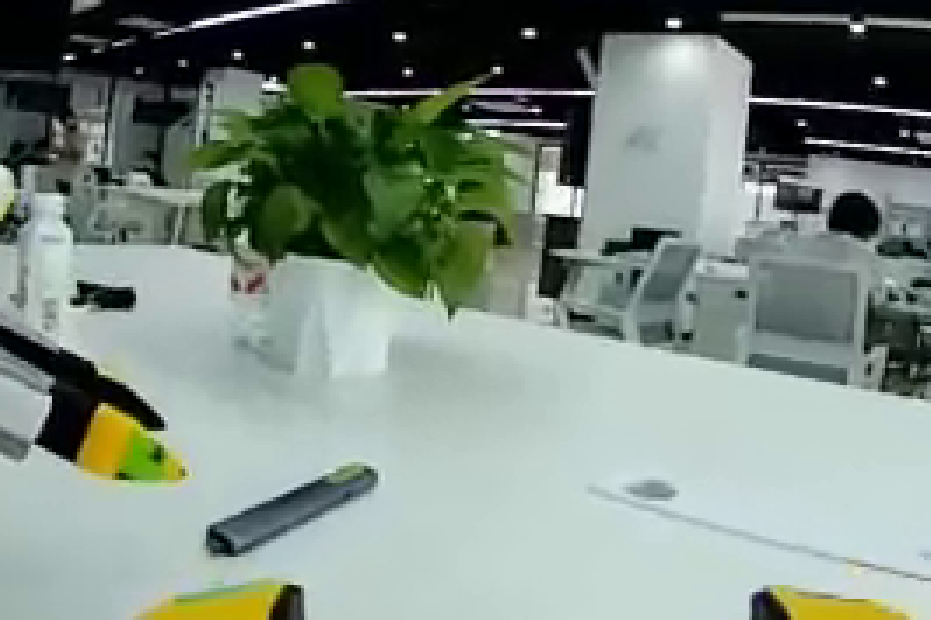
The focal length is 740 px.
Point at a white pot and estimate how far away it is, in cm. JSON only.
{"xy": [327, 317], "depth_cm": 74.8}
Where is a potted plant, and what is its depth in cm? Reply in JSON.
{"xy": [365, 204], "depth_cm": 68.4}
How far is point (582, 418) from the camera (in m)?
0.73
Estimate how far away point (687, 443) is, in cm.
67.5
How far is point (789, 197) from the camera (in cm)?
526.0
